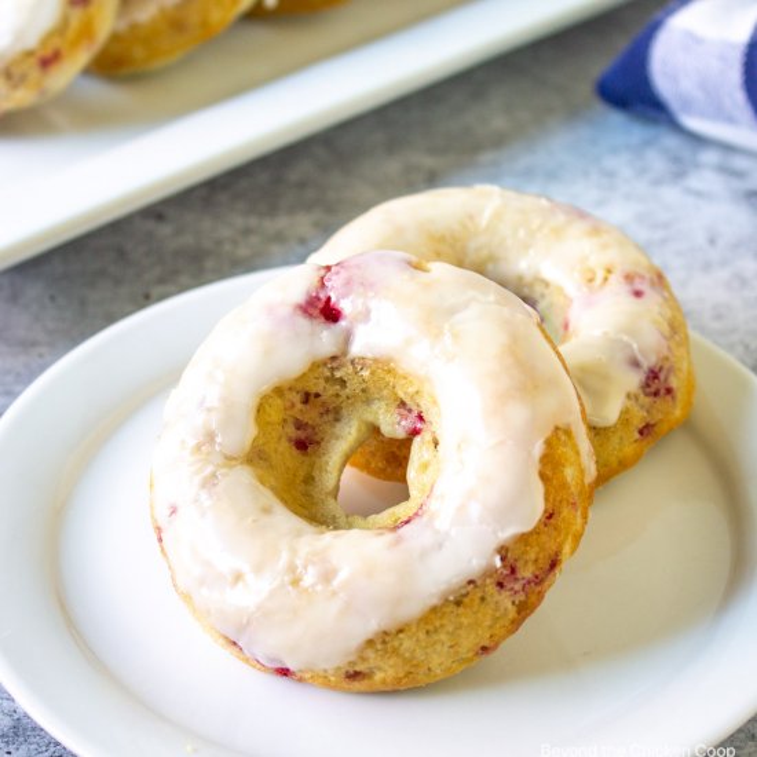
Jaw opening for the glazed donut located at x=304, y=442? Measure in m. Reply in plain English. The physical width of the glazed donut located at x=304, y=442 comes out to 0.078 m.
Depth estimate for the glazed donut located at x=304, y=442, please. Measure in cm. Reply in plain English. Looking through the camera, the glazed donut located at x=304, y=442 is about 34.6 cm away.
